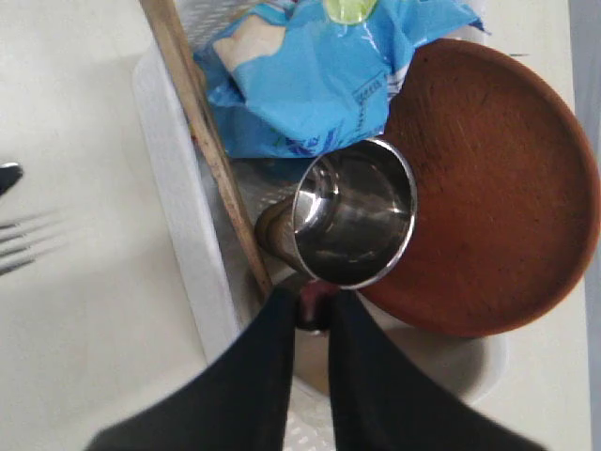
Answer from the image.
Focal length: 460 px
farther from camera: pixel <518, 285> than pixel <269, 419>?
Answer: Yes
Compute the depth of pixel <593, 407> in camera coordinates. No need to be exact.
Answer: It's roughly 499 millimeters from the lens.
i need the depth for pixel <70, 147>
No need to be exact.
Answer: Depth: 215 millimeters.
